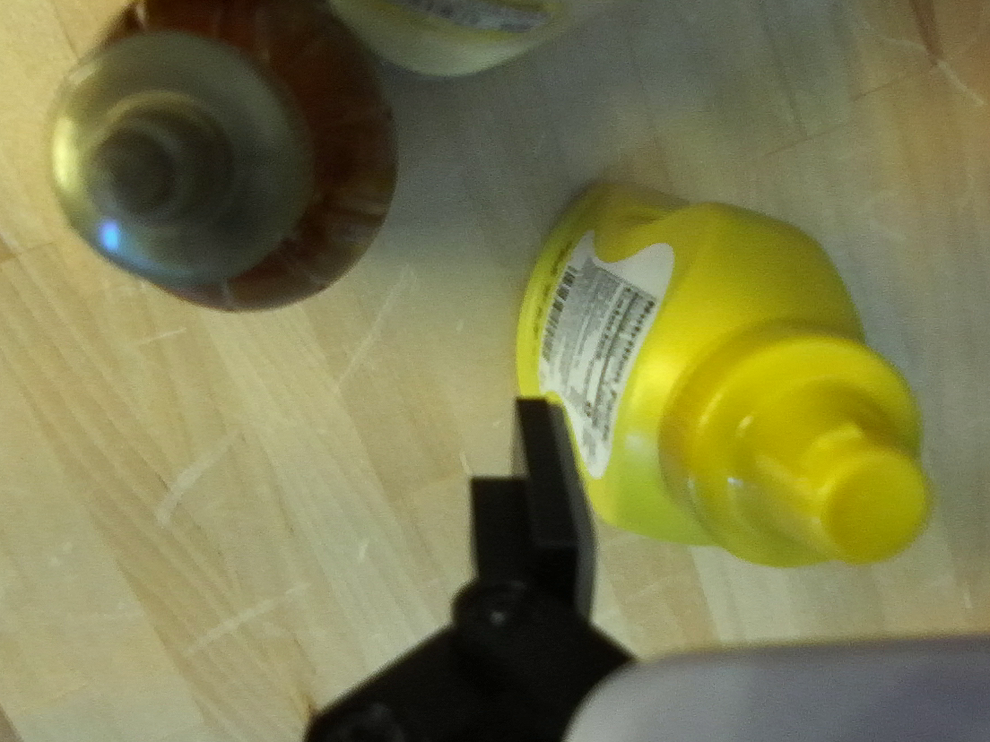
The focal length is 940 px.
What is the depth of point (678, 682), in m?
0.091
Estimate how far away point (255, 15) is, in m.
0.150
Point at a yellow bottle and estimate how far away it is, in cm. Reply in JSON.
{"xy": [743, 416], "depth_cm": 14.7}
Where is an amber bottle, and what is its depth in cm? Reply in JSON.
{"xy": [223, 124], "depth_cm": 11.1}
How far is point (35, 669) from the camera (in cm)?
30.0
